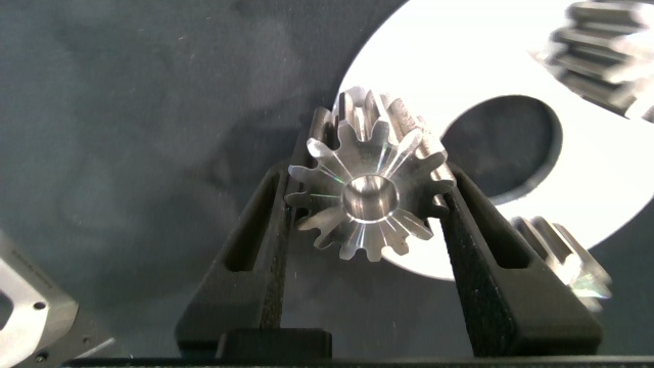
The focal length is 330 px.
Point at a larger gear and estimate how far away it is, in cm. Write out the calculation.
Pixel: (375, 182)
Endpoints: (341, 244), (403, 104)
Size in the image = sqrt((403 - 341)^2 + (244 - 104)^2) = 153 px
True size ≈ 5.0 cm
Distance = focal length * true size / size in the image = 330 * 5.0 / 153 = 10.8 cm
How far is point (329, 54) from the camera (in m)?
0.130
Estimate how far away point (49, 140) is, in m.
0.154
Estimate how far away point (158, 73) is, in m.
0.137
